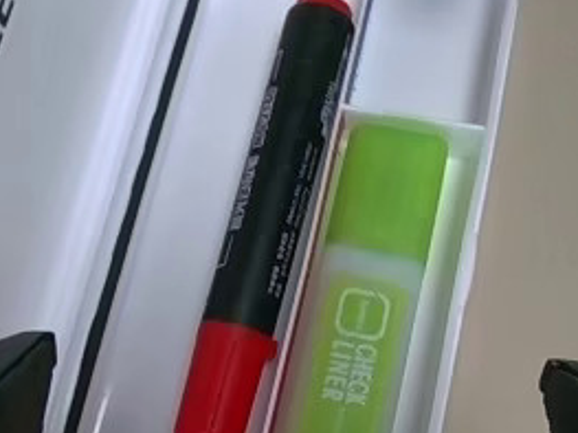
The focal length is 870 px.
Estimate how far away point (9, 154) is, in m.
0.19
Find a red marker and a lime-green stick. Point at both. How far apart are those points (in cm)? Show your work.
Red marker: at (253, 267), depth ≈ 20.2 cm
Lime-green stick: at (350, 365), depth ≈ 19.6 cm
Difference in the image plane ≈ 3.1 cm
Depth difference = 20.2 − 19.6 = 0.6 cm
Distance = √(difference in the image plane² + depth difference²) = √(3.1² + 0.6²) = 3.2 cm
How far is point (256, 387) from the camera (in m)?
0.20
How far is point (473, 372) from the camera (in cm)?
21.2
